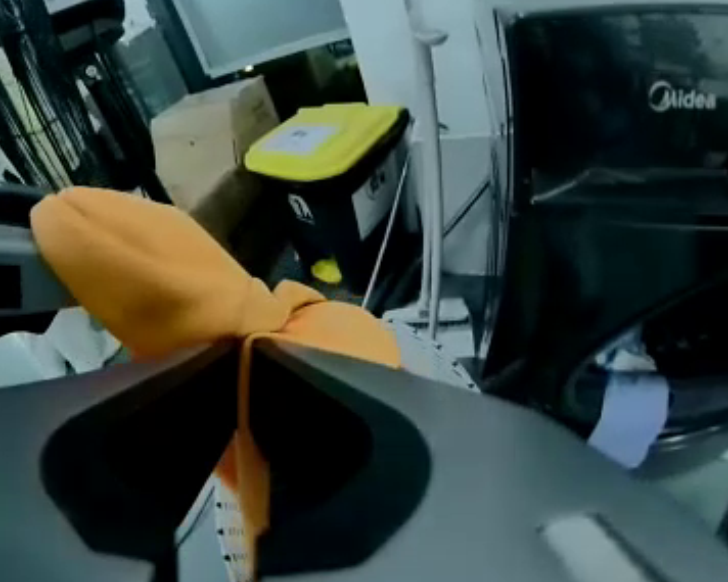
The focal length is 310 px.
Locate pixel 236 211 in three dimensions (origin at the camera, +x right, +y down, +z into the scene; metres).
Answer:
(-0.429, -0.262, 0.969)

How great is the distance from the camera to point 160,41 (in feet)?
3.168

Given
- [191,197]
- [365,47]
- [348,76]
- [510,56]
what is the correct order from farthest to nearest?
[348,76] > [191,197] > [365,47] > [510,56]

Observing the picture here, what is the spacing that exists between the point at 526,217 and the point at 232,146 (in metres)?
0.962

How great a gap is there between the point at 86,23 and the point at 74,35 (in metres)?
0.029

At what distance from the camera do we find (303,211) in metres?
0.873

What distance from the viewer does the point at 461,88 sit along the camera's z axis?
0.776 m

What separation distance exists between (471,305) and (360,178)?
0.507m

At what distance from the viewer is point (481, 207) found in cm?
82.5

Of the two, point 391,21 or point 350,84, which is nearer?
point 391,21

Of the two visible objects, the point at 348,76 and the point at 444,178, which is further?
the point at 348,76

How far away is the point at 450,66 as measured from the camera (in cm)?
72.9

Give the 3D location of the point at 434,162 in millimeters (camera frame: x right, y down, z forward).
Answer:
(116, -187, 461)

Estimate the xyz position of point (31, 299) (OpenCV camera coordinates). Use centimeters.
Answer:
(-10.6, 1.2, 6.6)

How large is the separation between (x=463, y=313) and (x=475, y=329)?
53mm

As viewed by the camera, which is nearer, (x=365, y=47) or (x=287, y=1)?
(x=365, y=47)

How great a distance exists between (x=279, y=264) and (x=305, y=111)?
61.6 centimetres

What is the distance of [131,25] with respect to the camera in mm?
890

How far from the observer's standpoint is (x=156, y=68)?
1101mm

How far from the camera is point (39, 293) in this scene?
6.8 cm

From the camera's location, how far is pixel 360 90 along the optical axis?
126.8 cm

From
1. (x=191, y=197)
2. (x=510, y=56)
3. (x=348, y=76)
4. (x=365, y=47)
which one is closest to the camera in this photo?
(x=510, y=56)

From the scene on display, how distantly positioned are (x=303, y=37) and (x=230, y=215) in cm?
81.8
